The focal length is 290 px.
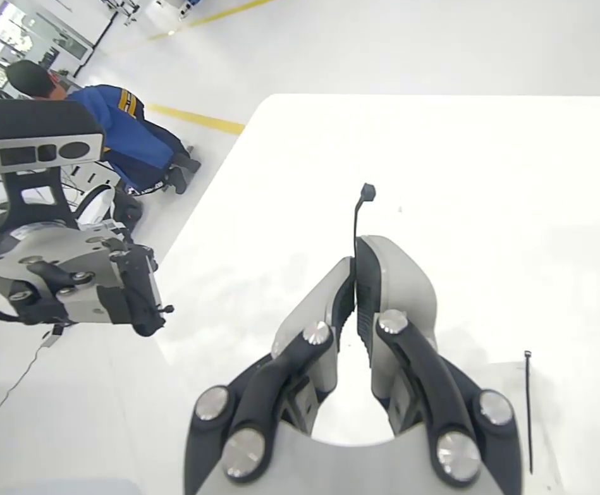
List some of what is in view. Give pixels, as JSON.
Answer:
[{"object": "held black zip tie", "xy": [368, 192]}]

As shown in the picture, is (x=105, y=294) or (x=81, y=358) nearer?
(x=105, y=294)

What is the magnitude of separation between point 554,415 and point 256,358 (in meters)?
0.358

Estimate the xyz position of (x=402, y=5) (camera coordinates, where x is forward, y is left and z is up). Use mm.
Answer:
(1627, -620, 1443)

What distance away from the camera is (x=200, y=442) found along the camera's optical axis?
66 millimetres

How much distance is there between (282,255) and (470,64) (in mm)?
1333

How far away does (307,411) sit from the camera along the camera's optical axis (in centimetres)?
8.0

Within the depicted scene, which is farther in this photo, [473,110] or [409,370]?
[473,110]

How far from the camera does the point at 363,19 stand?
6.038 feet

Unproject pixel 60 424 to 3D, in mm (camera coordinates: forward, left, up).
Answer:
(2382, 1679, -1285)

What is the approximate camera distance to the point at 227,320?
0.506m

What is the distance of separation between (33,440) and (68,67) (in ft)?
19.046

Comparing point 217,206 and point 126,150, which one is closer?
point 217,206

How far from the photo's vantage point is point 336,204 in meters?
0.438

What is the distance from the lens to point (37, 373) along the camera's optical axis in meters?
3.004

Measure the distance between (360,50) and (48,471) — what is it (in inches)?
135.46

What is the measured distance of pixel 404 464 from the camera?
0.175ft

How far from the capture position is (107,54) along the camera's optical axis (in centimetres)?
557.9
